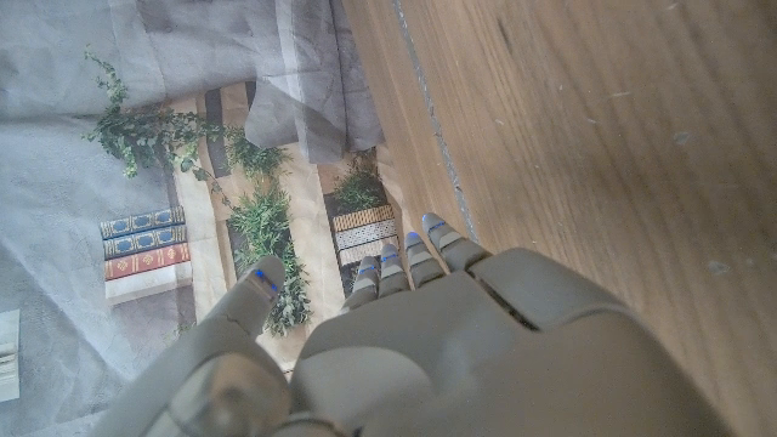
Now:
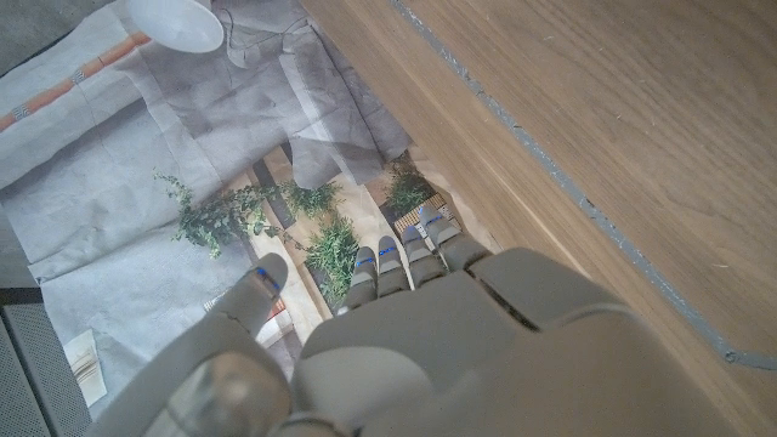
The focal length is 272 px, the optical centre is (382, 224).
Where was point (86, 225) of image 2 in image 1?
out of view
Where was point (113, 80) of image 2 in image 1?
out of view
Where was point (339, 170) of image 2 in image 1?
[296, 139]
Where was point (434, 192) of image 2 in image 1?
[386, 202]
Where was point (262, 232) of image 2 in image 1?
[190, 171]
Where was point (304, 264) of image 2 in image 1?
[225, 221]
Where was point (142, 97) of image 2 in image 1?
out of view
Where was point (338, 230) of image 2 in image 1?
[272, 201]
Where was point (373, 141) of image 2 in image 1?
[345, 122]
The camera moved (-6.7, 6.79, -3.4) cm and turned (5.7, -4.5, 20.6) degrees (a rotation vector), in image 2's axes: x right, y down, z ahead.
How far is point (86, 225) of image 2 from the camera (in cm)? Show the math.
In image 1: out of view, so can't triangulate
Depth by eye ≈ 61.4 cm
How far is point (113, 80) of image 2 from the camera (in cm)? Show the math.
In image 1: out of view, so can't triangulate
Depth by eye ≈ 67.4 cm
